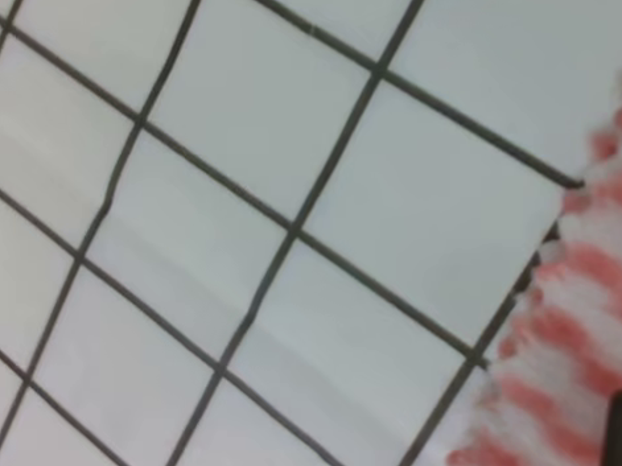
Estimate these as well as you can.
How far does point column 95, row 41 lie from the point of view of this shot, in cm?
21.5 cm.
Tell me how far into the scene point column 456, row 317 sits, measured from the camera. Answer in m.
0.182 m.
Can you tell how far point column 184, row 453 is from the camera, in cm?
21.9 cm.
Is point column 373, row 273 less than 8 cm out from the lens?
Nope.
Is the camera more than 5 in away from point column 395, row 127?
Yep.
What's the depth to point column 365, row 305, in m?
0.192 m.
